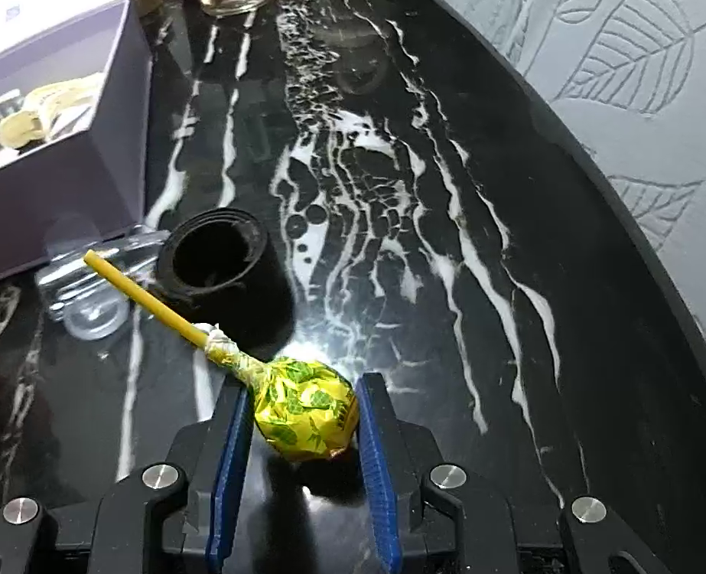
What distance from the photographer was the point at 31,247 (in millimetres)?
188

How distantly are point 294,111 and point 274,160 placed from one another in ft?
0.15

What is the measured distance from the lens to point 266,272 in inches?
6.13

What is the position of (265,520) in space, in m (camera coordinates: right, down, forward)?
(-0.024, 0.069, 0.125)

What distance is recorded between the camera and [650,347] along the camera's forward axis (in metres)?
0.14

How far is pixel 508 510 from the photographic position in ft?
0.23

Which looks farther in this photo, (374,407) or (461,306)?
(461,306)

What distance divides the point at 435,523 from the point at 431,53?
0.29 m

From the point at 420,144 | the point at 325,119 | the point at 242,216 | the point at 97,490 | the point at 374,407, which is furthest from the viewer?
the point at 325,119

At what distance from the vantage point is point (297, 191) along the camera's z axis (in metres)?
0.21

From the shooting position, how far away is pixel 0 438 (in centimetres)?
14.2

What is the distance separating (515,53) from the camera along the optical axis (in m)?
0.39

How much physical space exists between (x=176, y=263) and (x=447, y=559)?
0.13m

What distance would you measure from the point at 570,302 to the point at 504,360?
3.6cm

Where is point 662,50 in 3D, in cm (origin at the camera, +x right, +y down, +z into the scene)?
(22.6, -16.1, 25.0)

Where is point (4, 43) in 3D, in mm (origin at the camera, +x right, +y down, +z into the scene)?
(-288, -203, 274)

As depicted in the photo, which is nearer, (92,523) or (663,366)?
(92,523)

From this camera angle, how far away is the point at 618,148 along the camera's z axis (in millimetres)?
300

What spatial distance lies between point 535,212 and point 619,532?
5.86 inches

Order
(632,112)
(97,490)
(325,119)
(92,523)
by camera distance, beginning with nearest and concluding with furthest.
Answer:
(92,523) < (97,490) < (325,119) < (632,112)

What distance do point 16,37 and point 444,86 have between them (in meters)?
0.34

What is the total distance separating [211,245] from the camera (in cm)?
16.7

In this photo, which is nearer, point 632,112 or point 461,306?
point 461,306
